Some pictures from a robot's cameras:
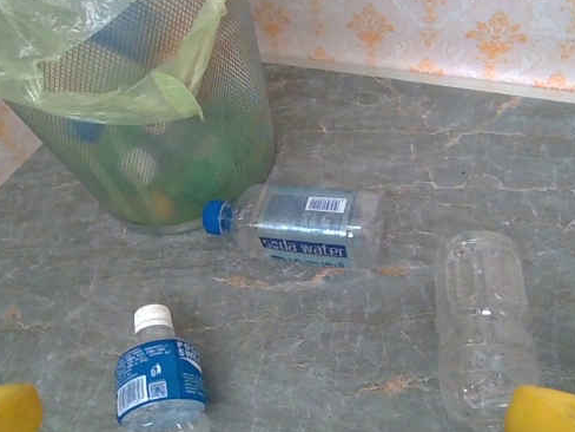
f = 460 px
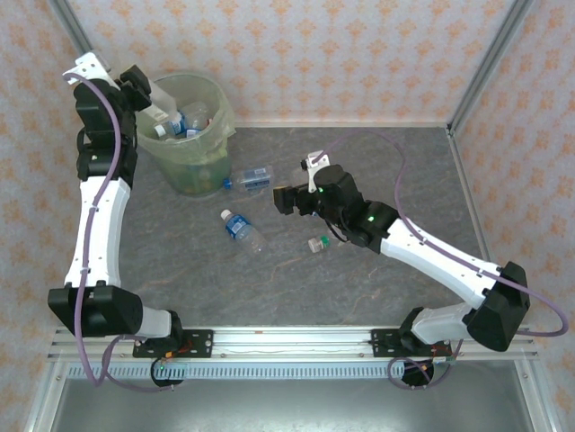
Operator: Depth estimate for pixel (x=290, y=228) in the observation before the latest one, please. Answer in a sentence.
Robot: The depth is 380 millimeters.
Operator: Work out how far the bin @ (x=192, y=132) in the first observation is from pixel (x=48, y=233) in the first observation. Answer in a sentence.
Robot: It comes to 253 millimeters.
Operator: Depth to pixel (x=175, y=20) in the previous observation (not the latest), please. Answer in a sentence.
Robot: I'd estimate 295 millimeters.
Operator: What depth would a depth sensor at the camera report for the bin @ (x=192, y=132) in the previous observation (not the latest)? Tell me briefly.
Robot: Looks like 378 millimeters.
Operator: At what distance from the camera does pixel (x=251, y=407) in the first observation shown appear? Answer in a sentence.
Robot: It's about 349 millimeters away.
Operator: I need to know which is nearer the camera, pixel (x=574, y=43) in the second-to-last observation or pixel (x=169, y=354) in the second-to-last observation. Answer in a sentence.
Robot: Pixel (x=169, y=354) in the second-to-last observation is nearer the lens.
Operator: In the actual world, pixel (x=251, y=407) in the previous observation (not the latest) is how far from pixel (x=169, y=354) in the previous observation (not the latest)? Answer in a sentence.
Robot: I get 78 millimeters.
